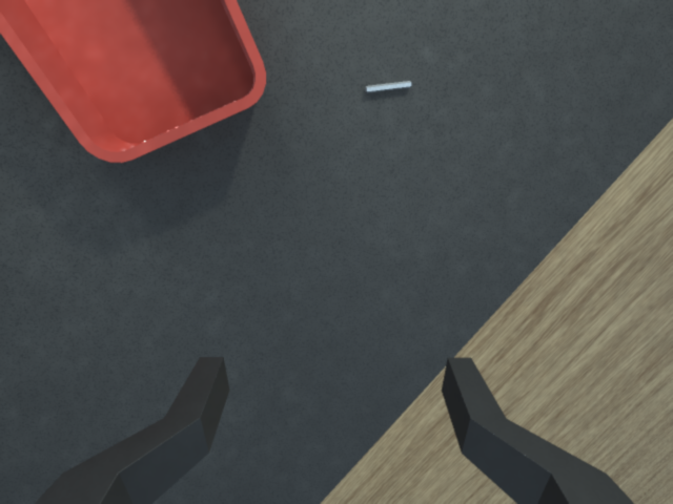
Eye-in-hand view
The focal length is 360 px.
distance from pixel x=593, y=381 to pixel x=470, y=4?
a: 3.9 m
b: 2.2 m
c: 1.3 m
b: 2.2 m
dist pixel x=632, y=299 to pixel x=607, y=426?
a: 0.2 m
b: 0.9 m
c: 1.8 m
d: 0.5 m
b: 0.9 m
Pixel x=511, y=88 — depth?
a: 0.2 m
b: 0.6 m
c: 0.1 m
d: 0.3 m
d: 0.3 m
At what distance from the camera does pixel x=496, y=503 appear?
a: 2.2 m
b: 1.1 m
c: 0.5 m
a: 2.2 m
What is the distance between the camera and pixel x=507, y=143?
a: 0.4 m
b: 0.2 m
a: 0.4 m
